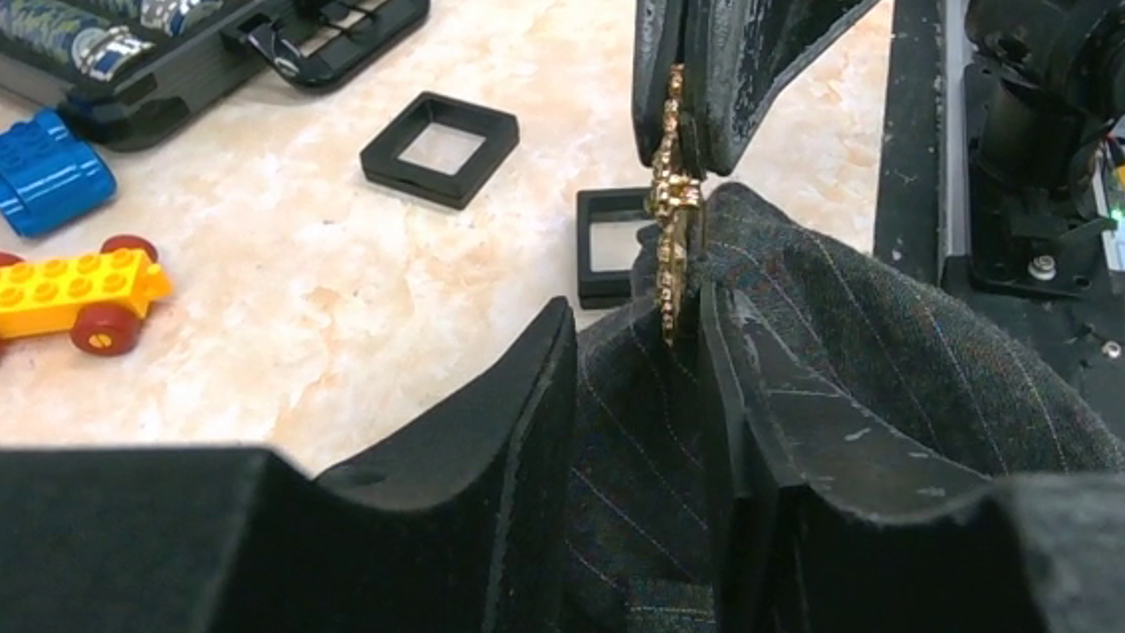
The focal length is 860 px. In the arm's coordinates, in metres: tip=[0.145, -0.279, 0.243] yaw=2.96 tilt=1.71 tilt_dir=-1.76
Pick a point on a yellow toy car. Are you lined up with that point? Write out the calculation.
Yellow toy car: pixel (86, 294)
Where the gripper would land, going straight down: below the image
Offset right in the image: about -0.283 m
Offset up in the image: about 0.181 m
Image right, in the arm's axes = (cos(yaw), sin(yaw)) = (cos(2.96), sin(2.96)) = (-0.984, 0.181)
Image up, in the arm's axes = (-sin(yaw), cos(yaw)) = (-0.181, -0.984)
Move = offset right * image right + offset up * image up = -0.283 * (-0.984, 0.181) + 0.181 * (-0.181, -0.984) = (0.246, -0.229) m
Goal = tip + move = (0.145, -0.279) + (0.246, -0.229) = (0.391, -0.508) m
Length of the move = sqrt(0.246^2 + (-0.229)^2) = 0.336 m
Lined up (within 0.02 m)? 0.336 >= 0.02, so no
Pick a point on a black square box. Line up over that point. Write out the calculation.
Black square box: pixel (449, 189)
Where the gripper would land, going straight down: below the image
Offset right in the image: about -0.122 m
Offset up in the image: about 0.271 m
Image right, in the arm's axes = (cos(yaw), sin(yaw)) = (cos(2.96), sin(2.96)) = (-0.984, 0.181)
Image up, in the arm's axes = (-sin(yaw), cos(yaw)) = (-0.181, -0.984)
Move = offset right * image right + offset up * image up = -0.122 * (-0.984, 0.181) + 0.271 * (-0.181, -0.984) = (0.071, -0.289) m
Goal = tip + move = (0.145, -0.279) + (0.071, -0.289) = (0.216, -0.568) m
Length of the move = sqrt(0.071^2 + (-0.289)^2) = 0.298 m
Lined up before the move (within 0.02 m)? 0.298 >= 0.02, so no
